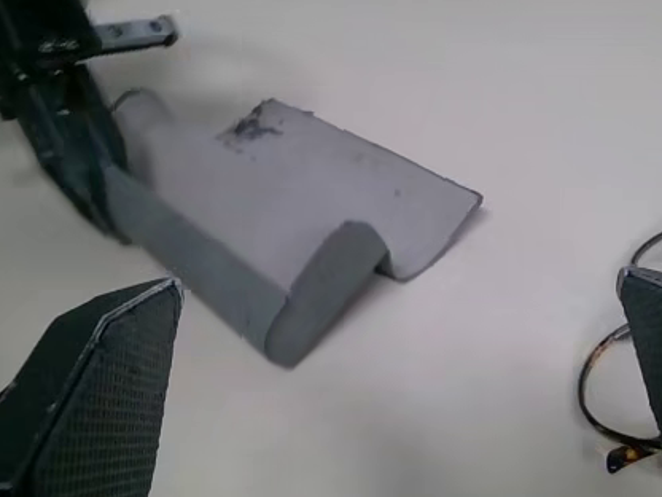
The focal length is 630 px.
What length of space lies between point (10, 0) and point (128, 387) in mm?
247

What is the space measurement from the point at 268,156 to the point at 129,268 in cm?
9.3

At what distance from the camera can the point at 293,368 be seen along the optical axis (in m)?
0.226

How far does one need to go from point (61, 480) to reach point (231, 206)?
9.17 inches

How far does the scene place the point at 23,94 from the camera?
0.922ft

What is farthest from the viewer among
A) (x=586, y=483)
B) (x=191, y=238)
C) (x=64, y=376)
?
(x=191, y=238)

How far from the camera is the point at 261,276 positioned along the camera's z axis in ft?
0.761

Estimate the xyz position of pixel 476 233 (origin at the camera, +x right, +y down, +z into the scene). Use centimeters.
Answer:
(6.3, -0.7, 27.3)

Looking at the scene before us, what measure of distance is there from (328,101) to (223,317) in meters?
0.177

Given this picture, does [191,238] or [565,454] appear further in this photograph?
[191,238]

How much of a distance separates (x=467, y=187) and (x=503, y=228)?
33mm

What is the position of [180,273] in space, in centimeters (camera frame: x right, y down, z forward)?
(-6.3, 1.0, 26.2)

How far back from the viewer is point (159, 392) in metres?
0.091

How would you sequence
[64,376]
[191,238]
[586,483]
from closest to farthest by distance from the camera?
1. [64,376]
2. [586,483]
3. [191,238]

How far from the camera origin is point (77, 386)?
6.5 centimetres

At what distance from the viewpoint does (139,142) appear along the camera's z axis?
0.325 meters

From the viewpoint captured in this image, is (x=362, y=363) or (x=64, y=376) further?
(x=362, y=363)

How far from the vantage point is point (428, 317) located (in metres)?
0.238

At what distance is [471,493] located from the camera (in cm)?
18.2

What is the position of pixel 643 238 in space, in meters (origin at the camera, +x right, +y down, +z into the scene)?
(0.131, -0.004, 0.262)

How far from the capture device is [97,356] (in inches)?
2.78

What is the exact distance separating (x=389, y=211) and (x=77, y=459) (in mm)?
228

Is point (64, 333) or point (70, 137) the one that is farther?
point (70, 137)
